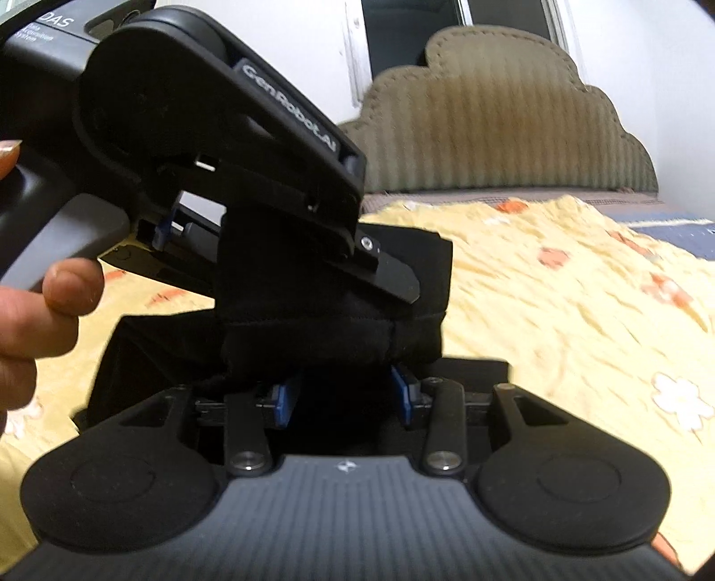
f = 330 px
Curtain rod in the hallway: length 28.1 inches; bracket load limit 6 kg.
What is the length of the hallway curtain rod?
28.1 inches
depth of the padded olive headboard at 501,116
Measure in centimetres. Digits only.
123.8
How far does the camera sit from the spot at pixel 301,83, in centimetres? Digits only.
125.0
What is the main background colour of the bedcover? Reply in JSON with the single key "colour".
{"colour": "yellow"}
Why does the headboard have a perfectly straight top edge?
It doesn't; its top edge is curved and scalloped.
i need the depth for the spot at 331,330
Measure in centimetres. Digits only.
13.5
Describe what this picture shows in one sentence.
A hand-held gripper is over some dark fabric on a bed with a patterned cover, with a padded headboard behind it.
distance from camera to the spot at pixel 599,306, in centimetres? Digits only.
29.2
